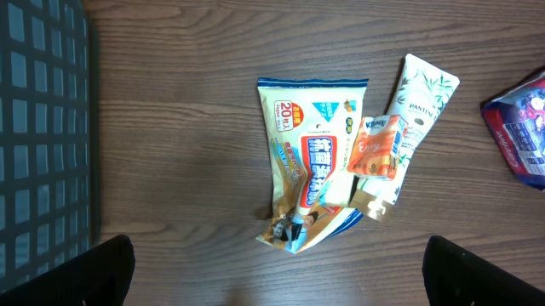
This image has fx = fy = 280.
Query: left/right distance from the fingertips to the white Pantene tube
1: right 19.1 centimeters
2: left 19.1 centimeters
Result: 1: right 19.1 centimeters
Query: Is the orange packet still farther away than 10 centimeters along the line the tool tip is pointing?
1: No
2: Yes
Result: 2: Yes
Query: Is the snack pouch at 312,106 beyond where the jaws end up after a 13 centimeters advance along their pointing direction?
1: Yes
2: No
Result: 1: Yes
